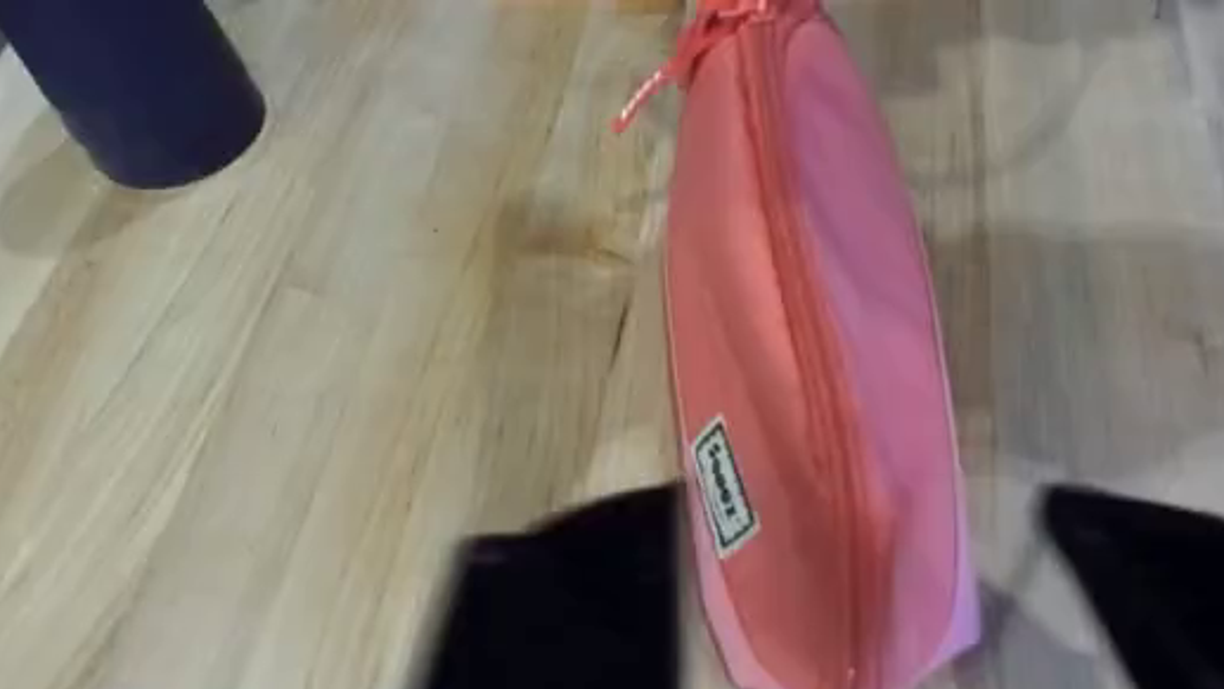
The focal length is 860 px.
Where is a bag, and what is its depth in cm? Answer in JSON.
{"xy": [808, 403], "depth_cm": 21.9}
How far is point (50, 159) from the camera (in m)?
0.37
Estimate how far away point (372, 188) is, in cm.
35.9
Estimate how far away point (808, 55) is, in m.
0.27
